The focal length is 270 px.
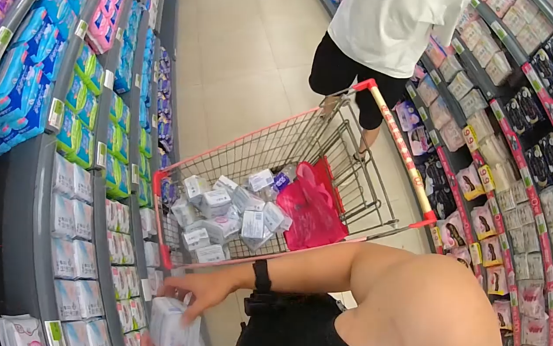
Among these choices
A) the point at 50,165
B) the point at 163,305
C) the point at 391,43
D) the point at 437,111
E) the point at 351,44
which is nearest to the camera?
the point at 163,305

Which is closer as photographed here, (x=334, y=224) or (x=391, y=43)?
(x=391, y=43)

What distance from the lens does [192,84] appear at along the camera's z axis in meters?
1.888

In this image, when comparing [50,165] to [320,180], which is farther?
[320,180]

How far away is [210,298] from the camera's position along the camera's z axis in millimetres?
396

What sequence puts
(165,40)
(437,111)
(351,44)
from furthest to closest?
(165,40) → (437,111) → (351,44)

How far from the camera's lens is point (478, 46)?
0.797 m

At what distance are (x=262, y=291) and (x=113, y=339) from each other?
44.9cm

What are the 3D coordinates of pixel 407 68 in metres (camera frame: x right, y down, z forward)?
(0.497, -0.394, 0.877)

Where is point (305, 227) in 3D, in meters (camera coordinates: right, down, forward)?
(0.118, 0.226, 1.098)

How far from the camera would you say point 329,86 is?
49.10 inches

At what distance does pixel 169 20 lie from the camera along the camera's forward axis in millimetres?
1692

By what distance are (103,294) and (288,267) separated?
50.6 cm

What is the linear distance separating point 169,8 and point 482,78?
2.152 meters

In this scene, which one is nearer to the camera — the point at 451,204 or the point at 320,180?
the point at 320,180

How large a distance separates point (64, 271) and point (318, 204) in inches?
33.41

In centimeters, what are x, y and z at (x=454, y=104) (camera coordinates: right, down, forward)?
(85.7, -32.3, 105.6)

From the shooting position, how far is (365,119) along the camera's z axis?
1278mm

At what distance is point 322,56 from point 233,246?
893 mm

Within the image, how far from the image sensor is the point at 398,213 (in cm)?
133.7

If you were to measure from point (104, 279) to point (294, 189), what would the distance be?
83.8 centimetres

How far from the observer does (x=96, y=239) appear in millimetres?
588

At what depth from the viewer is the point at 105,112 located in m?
0.741
